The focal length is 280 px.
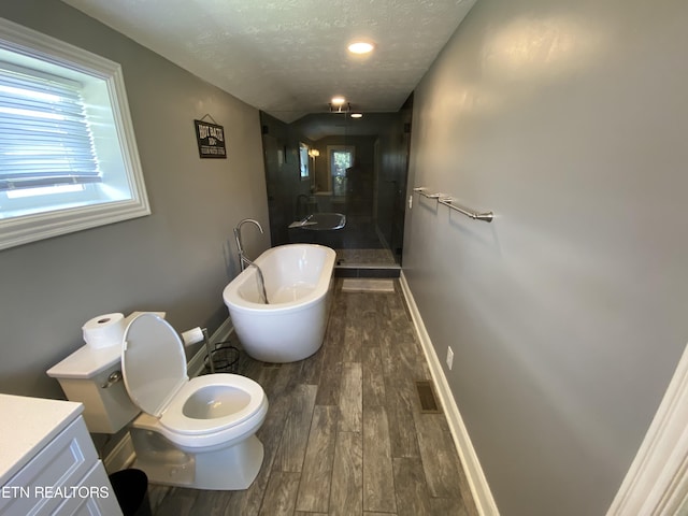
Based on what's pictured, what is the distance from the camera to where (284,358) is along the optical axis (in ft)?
7.38

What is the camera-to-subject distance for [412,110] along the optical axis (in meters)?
3.18

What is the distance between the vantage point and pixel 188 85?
81.7 inches

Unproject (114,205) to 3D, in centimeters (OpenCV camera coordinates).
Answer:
(-119, -27, 147)

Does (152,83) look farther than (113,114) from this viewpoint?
Yes

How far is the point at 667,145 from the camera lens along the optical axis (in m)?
0.52

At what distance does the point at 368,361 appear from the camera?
7.55 ft

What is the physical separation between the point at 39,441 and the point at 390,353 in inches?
82.4

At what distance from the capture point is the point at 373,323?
2863mm

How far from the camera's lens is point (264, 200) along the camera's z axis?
12.0 ft

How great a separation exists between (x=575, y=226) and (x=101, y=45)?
2153mm

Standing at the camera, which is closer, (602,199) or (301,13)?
(602,199)

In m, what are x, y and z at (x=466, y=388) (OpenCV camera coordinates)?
(0.66, 0.70, 1.52)

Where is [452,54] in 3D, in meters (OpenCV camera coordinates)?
(0.66, -1.25, 1.73)

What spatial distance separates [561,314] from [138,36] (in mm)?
2345

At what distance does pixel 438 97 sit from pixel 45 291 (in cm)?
250

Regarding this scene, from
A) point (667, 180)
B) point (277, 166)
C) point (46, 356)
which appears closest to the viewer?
point (667, 180)

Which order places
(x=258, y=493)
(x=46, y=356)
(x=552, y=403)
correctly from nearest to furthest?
(x=552, y=403) → (x=46, y=356) → (x=258, y=493)

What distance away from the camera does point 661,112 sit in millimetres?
527

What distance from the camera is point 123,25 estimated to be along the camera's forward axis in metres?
1.43

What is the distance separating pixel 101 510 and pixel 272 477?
784 millimetres

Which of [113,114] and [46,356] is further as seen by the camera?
[113,114]

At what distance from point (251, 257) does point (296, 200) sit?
59.4 inches
